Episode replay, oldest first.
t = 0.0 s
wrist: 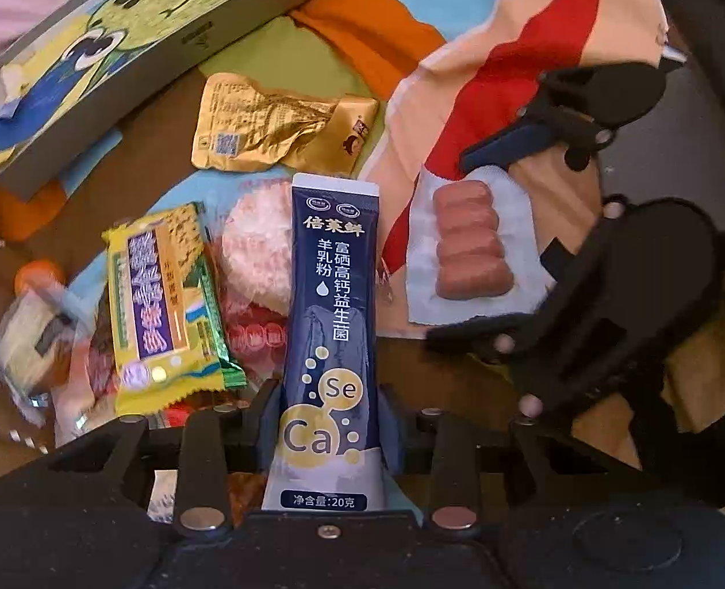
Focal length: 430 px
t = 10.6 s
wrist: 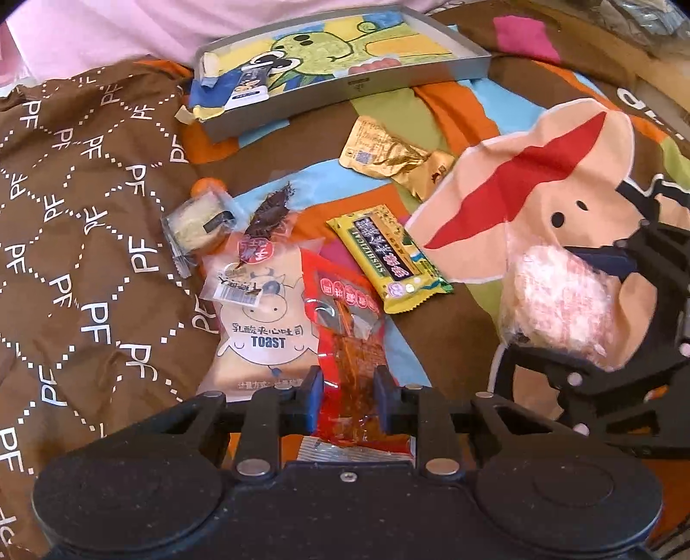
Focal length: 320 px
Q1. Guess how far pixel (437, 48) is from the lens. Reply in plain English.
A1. Depth: 0.350 m.

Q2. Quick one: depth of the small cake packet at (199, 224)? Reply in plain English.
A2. Its depth is about 0.242 m.

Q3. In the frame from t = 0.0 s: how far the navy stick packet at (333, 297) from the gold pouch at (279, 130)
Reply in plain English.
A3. Around 0.120 m.

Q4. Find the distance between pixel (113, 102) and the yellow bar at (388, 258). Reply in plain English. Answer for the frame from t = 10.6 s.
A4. I'd say 0.356 m.

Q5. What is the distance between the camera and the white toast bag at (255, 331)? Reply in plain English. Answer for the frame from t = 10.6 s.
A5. That's 0.201 m.

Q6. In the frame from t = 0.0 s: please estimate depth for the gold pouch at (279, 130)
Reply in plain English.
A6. Its depth is about 0.229 m.

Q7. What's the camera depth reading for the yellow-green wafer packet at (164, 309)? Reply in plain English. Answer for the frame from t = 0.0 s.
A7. Estimated at 0.173 m.

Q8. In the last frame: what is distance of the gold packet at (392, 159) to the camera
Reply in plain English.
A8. The gold packet at (392, 159) sits about 0.282 m away.

